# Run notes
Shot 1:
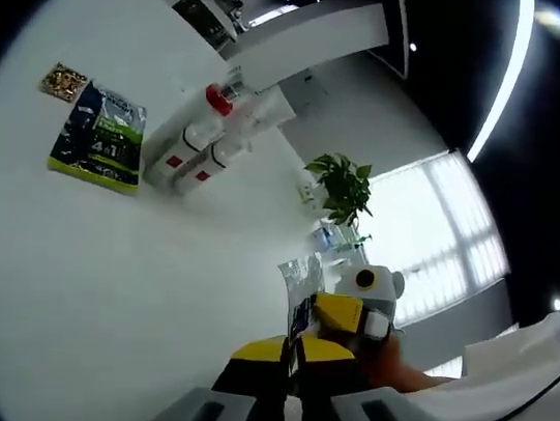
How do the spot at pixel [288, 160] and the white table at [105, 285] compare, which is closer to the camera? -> the white table at [105, 285]
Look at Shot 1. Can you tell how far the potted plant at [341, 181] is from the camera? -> roughly 99.8 cm
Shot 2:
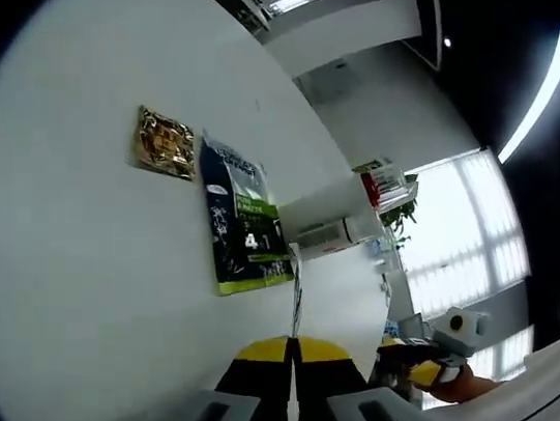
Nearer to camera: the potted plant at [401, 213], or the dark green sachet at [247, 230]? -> the dark green sachet
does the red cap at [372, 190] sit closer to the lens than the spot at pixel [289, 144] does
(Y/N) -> Y
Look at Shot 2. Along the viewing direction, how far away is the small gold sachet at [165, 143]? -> roughly 15.6 cm
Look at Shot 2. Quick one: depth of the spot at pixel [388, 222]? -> roughly 109.3 cm
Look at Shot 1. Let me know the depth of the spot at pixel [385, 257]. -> roughly 211.8 cm
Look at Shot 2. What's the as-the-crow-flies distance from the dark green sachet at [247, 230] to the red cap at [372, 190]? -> roughly 13.8 cm
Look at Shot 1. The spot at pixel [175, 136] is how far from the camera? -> roughly 21.6 cm
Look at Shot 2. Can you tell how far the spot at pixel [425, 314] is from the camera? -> roughly 182.3 cm
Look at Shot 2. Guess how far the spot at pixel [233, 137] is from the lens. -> roughly 26.6 cm
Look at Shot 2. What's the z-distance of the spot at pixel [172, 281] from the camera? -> roughly 13.0 cm
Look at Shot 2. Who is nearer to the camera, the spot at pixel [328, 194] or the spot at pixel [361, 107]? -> the spot at pixel [328, 194]
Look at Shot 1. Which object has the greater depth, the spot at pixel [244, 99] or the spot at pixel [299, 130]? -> the spot at pixel [299, 130]
